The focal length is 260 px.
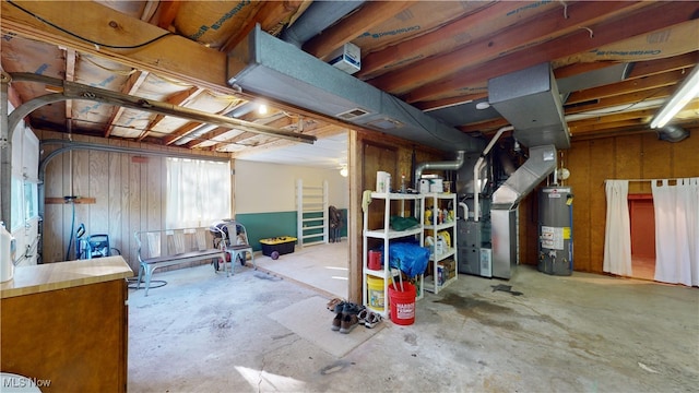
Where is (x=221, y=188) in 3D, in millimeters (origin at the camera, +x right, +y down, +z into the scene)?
(-2695, -172, 5504)

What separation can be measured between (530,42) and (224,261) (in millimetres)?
4838

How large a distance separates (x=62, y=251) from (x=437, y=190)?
18.4 ft

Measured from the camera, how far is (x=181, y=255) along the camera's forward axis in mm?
4199

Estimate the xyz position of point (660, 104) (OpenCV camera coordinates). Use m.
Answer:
(3.55, -1.05, 2.99)

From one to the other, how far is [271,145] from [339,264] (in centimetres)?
256

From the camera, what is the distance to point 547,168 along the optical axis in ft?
12.9

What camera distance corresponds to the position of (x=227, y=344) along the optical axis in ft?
7.81

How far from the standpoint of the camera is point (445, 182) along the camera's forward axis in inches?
177

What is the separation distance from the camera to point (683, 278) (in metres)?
3.93

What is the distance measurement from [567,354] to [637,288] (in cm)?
282

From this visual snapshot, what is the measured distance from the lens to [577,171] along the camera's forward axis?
487 cm

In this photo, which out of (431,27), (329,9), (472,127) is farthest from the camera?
(472,127)

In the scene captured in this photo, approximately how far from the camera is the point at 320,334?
8.36 ft

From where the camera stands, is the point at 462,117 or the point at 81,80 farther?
the point at 462,117

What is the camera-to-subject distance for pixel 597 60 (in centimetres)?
198

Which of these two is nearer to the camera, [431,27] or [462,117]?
[431,27]

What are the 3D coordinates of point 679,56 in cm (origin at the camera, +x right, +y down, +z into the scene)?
(260, -110, 206)

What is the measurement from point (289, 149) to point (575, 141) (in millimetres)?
5243

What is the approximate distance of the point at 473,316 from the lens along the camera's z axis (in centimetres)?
292

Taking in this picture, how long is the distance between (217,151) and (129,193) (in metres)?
1.69

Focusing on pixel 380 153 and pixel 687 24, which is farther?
pixel 380 153

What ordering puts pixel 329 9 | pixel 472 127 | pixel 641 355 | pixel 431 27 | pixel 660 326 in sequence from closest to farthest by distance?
pixel 329 9
pixel 431 27
pixel 641 355
pixel 660 326
pixel 472 127
